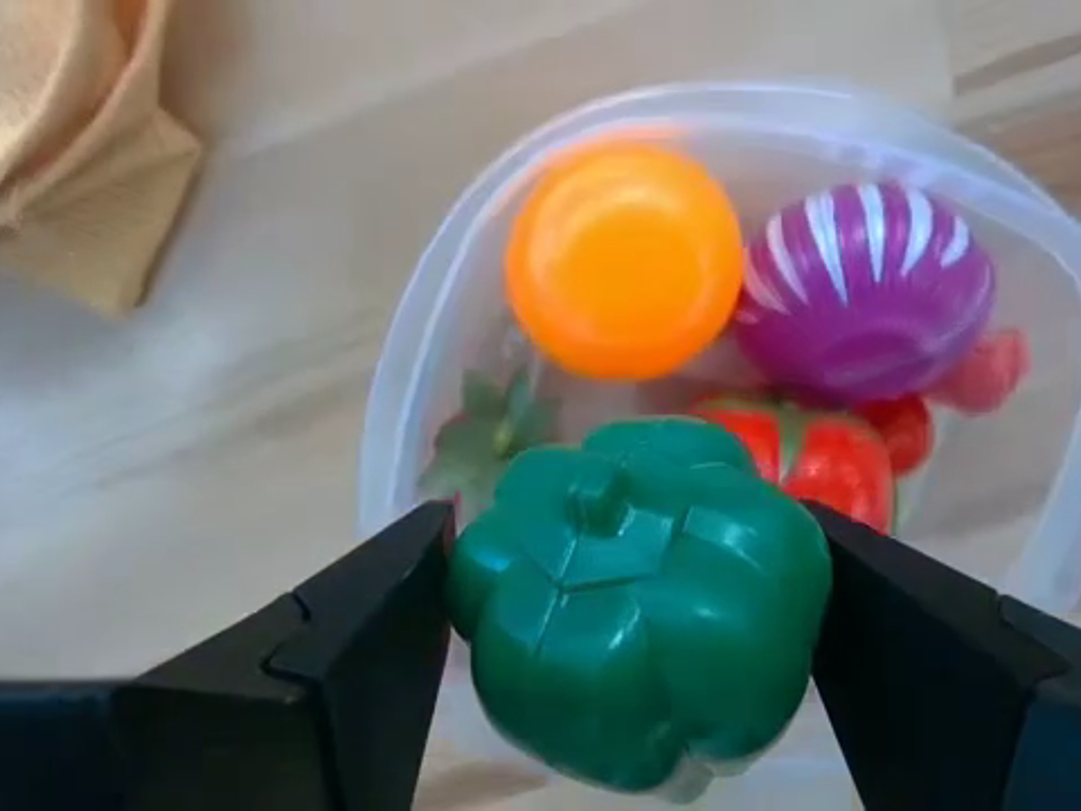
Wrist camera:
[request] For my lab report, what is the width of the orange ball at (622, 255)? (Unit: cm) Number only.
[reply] 5.2
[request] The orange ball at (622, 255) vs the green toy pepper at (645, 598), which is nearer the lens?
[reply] green toy pepper
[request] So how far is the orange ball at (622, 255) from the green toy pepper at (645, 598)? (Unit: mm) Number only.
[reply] 90
